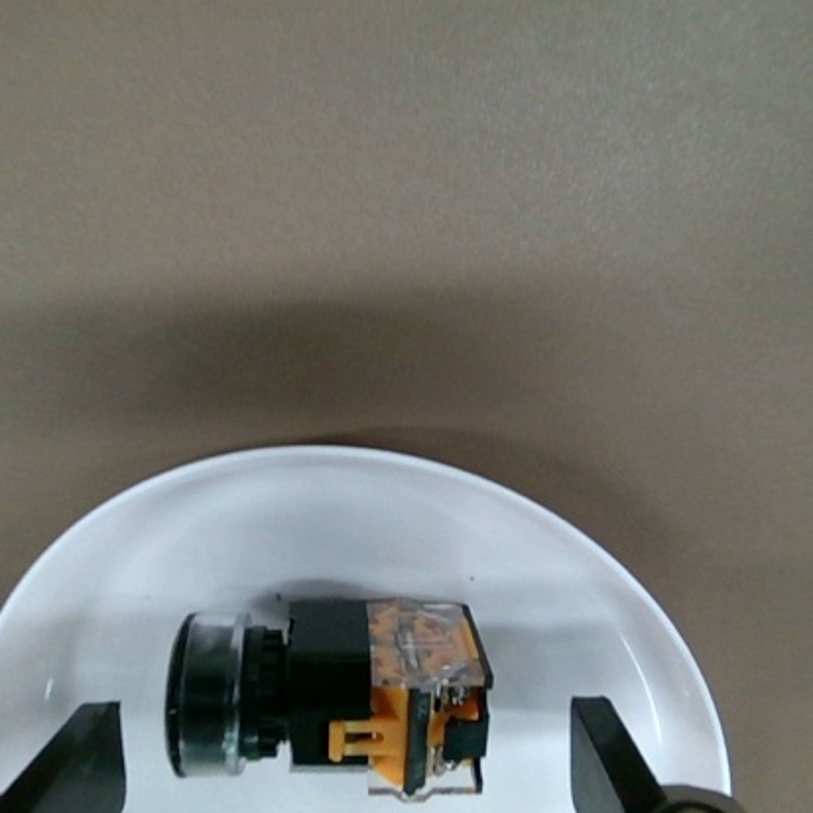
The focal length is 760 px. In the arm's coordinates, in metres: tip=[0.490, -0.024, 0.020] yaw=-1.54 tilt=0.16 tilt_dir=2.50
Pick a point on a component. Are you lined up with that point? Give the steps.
Component: at (376, 687)
Going straight down, the gripper lands at: (345, 713)
Gap right in the picture: about 0.007 m
Gap up in the picture: about 0.009 m
Picture right, in the arm's axes = (cos(yaw), sin(yaw)) = (cos(-1.54), sin(-1.54)) = (0.031, -1.000)
Picture up, in the arm's axes = (-sin(yaw), cos(yaw)) = (1.000, 0.031)
Move = gap right * picture right + gap up * picture up = 0.007 * (0.031, -1.000) + 0.009 * (1.000, 0.031) = (0.009, -0.007) m
Goal = tip + move = (0.490, -0.024) + (0.009, -0.007) = (0.499, -0.031) m
Distance to move = sqrt(0.009^2 + (-0.007)^2) = 0.011 m
Lined up (within 0.02 m)? 0.011 < 0.02, so yes
